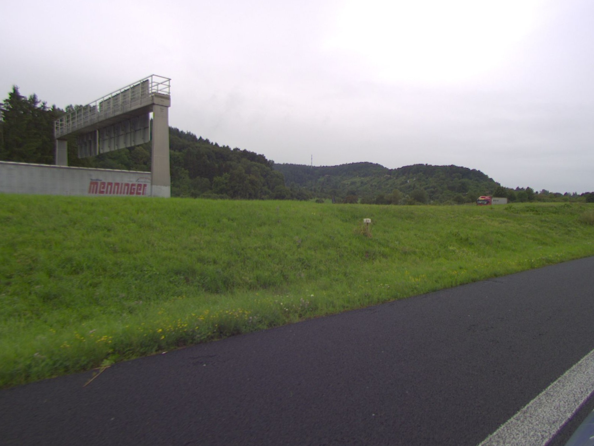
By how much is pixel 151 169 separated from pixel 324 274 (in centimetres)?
1573

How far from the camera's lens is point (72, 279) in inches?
292

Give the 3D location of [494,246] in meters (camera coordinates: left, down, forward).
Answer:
(-8.85, 1.01, 17.89)

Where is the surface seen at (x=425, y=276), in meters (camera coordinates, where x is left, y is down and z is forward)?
(-3.16, 1.25, 9.77)

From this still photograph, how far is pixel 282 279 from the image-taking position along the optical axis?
372 inches

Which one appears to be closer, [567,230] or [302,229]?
[302,229]

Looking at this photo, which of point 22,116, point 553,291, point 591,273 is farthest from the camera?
point 22,116

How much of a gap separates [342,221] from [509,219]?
17038 mm

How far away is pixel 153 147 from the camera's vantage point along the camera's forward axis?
884 inches

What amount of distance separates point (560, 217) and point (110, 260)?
1426 inches

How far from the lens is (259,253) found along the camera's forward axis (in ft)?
34.2

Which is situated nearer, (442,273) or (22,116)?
(442,273)

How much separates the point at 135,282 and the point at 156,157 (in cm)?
1634

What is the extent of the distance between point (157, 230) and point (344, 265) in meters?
5.23

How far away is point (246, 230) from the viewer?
1254 cm

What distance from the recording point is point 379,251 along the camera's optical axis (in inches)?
527

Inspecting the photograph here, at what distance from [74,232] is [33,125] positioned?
240ft

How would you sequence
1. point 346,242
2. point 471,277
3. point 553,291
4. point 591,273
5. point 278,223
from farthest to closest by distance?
point 278,223 → point 346,242 → point 591,273 → point 471,277 → point 553,291

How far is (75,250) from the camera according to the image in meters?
8.31

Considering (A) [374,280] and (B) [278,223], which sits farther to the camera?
(B) [278,223]

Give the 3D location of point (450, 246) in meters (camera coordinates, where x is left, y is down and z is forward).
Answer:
(-6.14, 0.91, 15.88)

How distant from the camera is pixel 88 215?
10973 millimetres

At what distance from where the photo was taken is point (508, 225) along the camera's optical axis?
24.4m
